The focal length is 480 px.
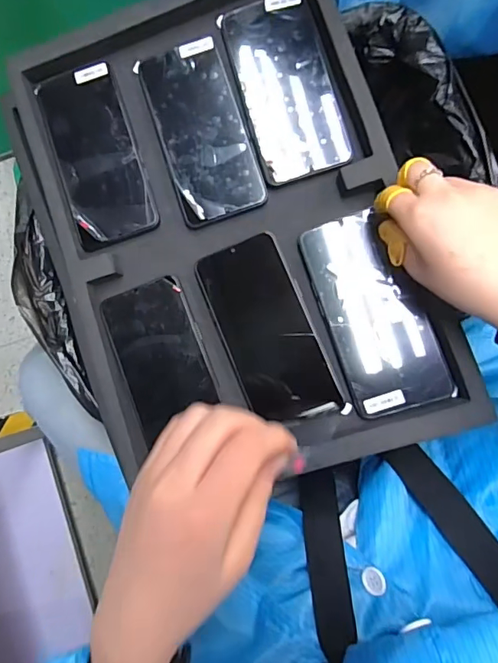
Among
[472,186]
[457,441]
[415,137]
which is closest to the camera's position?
[472,186]

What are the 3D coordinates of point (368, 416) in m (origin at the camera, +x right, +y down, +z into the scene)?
(0.090, 0.065, 0.402)

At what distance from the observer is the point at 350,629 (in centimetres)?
38.5

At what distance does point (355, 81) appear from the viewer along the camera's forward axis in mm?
400

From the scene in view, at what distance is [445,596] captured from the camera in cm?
39.3

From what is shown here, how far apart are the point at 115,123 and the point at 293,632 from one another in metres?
0.456

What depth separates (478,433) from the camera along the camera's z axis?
45.8 cm

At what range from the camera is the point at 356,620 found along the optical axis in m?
0.397

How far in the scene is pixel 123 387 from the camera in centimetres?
41.3

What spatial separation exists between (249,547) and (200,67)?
388mm

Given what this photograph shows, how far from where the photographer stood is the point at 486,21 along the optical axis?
0.518 m

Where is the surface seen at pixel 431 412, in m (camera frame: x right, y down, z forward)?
(0.136, 0.059, 0.396)

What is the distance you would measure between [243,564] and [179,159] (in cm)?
32.7

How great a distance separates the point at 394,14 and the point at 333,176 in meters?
0.198

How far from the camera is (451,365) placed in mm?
393

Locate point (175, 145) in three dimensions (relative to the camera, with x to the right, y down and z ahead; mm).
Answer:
(-70, -171, 421)

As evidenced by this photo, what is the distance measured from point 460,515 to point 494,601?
0.061m

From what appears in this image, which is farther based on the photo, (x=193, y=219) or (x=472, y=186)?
(x=193, y=219)

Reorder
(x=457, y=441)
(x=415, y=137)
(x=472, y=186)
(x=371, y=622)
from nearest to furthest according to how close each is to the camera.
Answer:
1. (x=472, y=186)
2. (x=371, y=622)
3. (x=457, y=441)
4. (x=415, y=137)

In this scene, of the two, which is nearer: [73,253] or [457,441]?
[73,253]

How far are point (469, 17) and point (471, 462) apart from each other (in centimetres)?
44.6

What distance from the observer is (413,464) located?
1.476ft

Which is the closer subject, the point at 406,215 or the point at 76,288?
the point at 406,215
